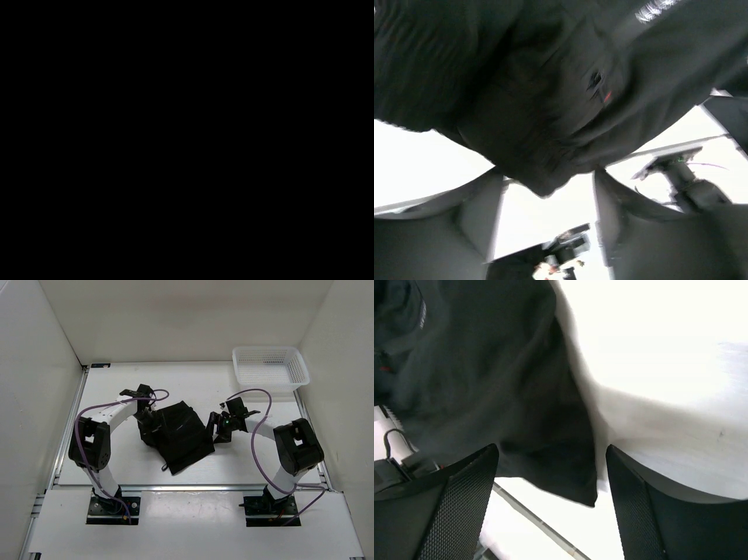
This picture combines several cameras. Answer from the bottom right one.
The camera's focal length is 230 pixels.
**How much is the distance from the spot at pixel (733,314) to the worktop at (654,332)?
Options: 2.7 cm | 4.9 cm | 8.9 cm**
2.7 cm

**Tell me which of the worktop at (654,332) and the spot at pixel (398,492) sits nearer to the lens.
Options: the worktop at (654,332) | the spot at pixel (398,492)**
the spot at pixel (398,492)

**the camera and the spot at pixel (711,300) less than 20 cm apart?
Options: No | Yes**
Yes

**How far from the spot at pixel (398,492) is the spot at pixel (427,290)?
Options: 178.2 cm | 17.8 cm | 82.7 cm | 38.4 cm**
17.8 cm

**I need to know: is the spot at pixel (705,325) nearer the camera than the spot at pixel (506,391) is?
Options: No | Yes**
Yes

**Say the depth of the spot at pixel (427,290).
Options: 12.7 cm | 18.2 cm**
18.2 cm

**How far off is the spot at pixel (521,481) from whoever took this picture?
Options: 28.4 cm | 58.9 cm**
28.4 cm

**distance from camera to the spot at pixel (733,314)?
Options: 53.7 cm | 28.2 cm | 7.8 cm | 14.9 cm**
7.8 cm

